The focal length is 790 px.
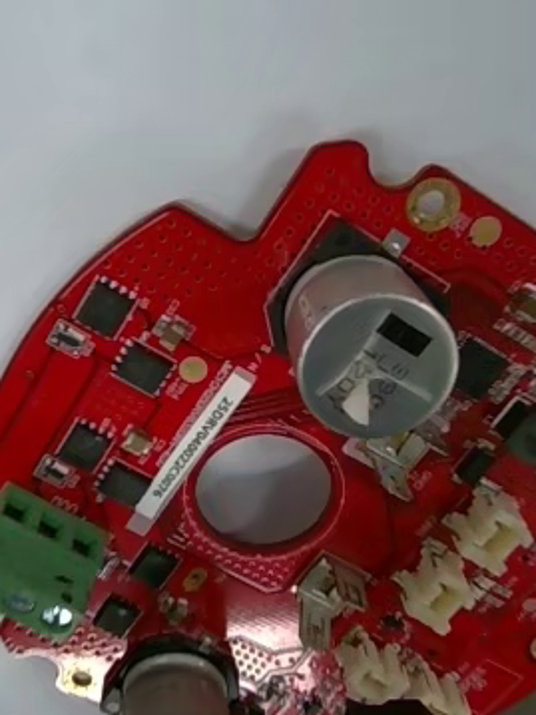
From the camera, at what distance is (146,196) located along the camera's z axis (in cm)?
8.9

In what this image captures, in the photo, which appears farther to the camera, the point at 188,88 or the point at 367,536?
the point at 367,536

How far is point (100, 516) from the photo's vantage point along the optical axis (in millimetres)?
103

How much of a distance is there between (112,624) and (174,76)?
7.5 cm

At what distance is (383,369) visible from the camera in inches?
3.14

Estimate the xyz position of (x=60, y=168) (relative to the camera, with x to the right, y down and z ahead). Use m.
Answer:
(-0.023, -0.021, 0.085)

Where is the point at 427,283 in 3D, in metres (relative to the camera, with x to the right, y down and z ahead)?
(0.018, -0.009, 0.094)

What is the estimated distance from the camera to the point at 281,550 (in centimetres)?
10.9

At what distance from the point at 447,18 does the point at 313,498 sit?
0.061 metres

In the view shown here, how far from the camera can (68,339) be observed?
9.3cm

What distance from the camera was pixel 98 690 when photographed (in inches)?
4.61

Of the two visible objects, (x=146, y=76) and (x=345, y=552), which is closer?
(x=146, y=76)

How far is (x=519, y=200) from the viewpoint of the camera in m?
0.100

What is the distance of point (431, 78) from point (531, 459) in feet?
0.154

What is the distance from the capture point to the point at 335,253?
91 mm

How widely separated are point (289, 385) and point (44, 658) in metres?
0.062

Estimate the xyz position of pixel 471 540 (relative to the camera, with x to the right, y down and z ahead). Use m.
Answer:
(0.026, 0.023, 0.103)

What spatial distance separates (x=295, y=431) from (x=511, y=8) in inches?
2.13

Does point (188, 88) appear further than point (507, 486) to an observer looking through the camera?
No

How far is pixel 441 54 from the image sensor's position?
8.9cm
